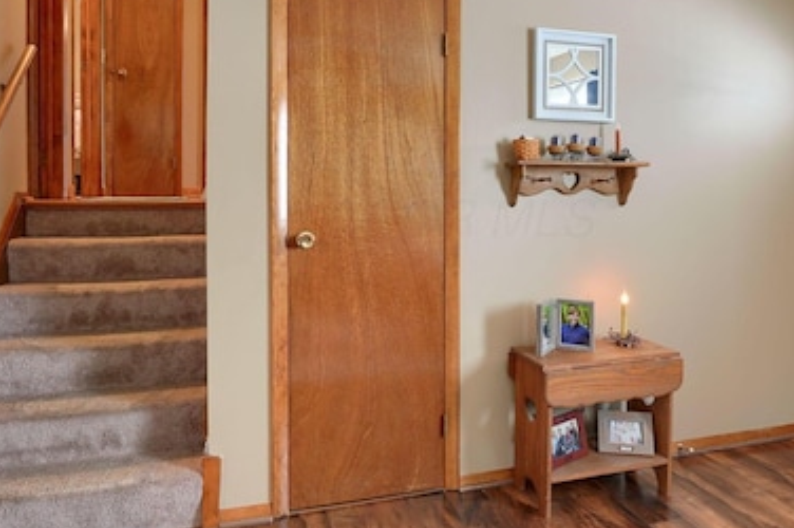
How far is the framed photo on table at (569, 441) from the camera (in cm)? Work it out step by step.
Endpoints: (569, 411), (569, 462)
True size ≈ 20.4 cm
Size in the image = 462 − 411 = 51 px
Focal length ≈ 640 px
Depth = focal length × true size / size in the image = 640 × 20.4 / 51 = 256.0 cm
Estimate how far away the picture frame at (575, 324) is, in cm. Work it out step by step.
Endpoints: (575, 299), (575, 349)
True size ≈ 20.5 cm
Size in the image = 349 − 299 = 50 px
Depth = focal length × true size / size in the image = 640 × 20.5 / 50 = 262.4 cm
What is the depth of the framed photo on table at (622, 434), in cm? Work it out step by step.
Endpoints: (596, 432), (653, 432)
True size ≈ 23.6 cm
Size in the image = 653 − 596 = 57 px
Depth = focal length × true size / size in the image = 640 × 23.6 / 57 = 265.0 cm
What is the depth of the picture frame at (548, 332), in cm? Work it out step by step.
Endpoints: (546, 302), (546, 355)
True size ≈ 21.5 cm
Size in the image = 355 − 302 = 53 px
Depth = focal length × true size / size in the image = 640 × 21.5 / 53 = 259.6 cm
